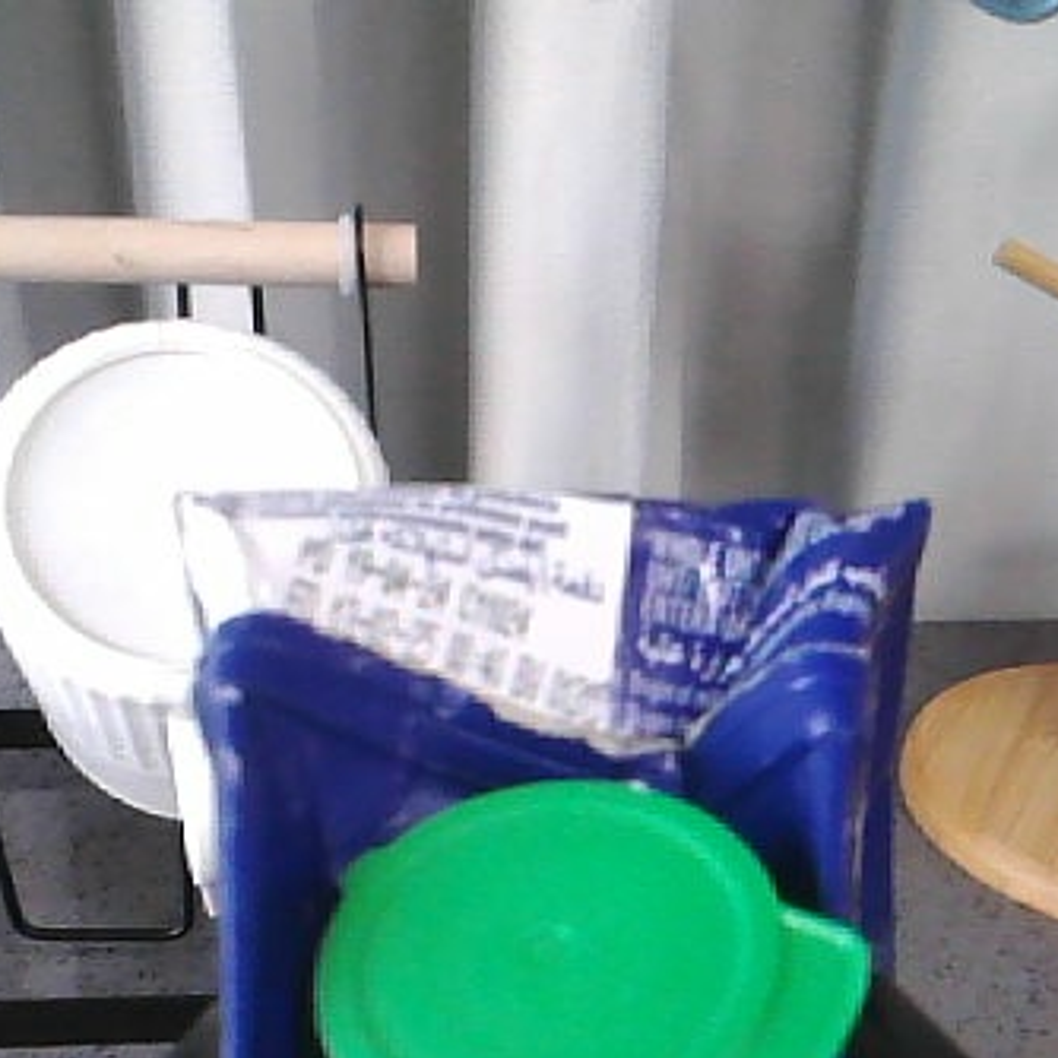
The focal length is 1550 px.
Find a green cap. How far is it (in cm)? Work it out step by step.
Pixel: (578, 999)
Edges: (318, 994), (863, 994)
Span in pixels = 863 - 318 = 545 px
True span ~ 3.2 cm
Depth = focal length * true span / span in pixels = 1550 * 3.2 / 545 = 9.1 cm
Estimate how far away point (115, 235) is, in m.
0.33
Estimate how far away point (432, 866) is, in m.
0.10
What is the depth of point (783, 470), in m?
0.54
